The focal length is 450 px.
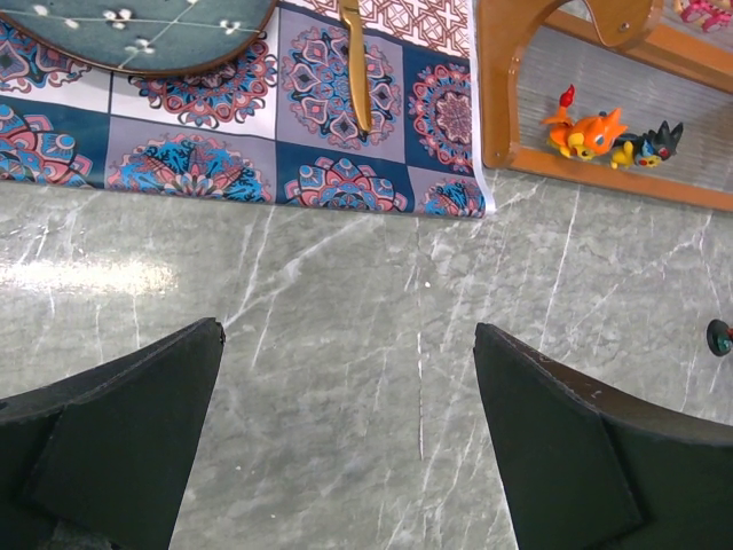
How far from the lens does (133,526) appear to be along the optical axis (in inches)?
3.69

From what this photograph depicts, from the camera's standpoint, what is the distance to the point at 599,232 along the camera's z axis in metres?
0.491

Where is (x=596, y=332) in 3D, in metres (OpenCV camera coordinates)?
(0.245, 0.058, 0.472)

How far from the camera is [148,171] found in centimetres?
30.7

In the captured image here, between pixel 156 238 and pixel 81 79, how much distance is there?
0.118 m

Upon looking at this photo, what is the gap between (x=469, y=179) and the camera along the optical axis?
1.378ft

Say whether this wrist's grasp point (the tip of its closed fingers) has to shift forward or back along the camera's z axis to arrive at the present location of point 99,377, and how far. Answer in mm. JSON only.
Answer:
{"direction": "back", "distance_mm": 57}

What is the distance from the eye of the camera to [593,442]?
0.071 meters

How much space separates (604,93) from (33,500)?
2.018ft

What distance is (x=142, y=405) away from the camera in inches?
3.81

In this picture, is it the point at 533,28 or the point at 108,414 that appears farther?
the point at 533,28

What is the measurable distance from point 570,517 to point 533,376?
0.028 metres

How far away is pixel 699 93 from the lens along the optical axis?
60.1 cm

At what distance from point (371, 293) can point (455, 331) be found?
0.087 m

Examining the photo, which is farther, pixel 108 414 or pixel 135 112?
pixel 135 112

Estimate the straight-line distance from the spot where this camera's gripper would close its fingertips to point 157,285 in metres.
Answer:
0.211

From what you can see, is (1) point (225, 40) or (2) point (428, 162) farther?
(2) point (428, 162)

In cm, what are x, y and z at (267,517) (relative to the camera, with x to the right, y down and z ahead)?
(-7.0, 17.2, 32.0)

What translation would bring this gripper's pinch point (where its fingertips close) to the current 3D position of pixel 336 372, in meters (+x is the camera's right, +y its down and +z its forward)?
(-0.017, 0.057, 0.203)

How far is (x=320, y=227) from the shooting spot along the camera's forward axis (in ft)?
1.185

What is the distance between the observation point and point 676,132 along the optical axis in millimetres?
435

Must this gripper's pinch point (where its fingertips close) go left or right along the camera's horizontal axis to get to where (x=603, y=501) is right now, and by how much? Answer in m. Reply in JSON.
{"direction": "right", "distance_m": 0.042}

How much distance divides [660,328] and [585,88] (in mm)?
289

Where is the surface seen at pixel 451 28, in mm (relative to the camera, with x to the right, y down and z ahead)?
(86, -246, 438)

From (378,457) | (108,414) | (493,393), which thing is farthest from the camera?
(378,457)

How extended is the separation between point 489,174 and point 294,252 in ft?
0.699

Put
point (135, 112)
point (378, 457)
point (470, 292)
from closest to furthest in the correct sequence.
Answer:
point (135, 112) → point (378, 457) → point (470, 292)
